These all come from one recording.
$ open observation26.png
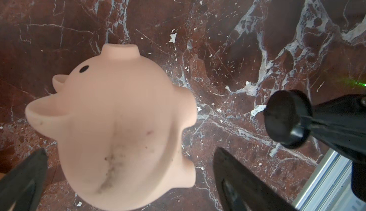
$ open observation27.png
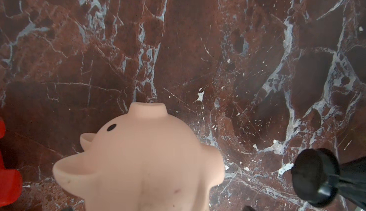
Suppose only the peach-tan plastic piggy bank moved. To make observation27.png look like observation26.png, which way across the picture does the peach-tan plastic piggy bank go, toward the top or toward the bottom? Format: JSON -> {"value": "toward the top"}
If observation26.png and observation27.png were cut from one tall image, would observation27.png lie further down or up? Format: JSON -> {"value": "up"}
